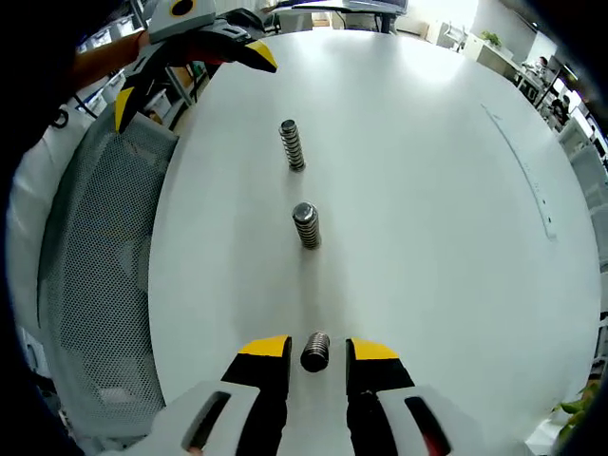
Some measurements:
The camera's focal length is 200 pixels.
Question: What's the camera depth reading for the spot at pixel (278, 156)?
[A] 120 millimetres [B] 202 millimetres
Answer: B

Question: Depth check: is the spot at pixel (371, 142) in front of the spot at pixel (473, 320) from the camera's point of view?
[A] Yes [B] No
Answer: B

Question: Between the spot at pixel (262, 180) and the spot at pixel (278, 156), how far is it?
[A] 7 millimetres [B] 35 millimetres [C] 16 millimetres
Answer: B

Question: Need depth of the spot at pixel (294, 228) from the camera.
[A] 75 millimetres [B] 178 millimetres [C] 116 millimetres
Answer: B

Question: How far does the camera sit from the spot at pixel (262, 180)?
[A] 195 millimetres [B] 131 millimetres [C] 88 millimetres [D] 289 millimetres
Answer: A

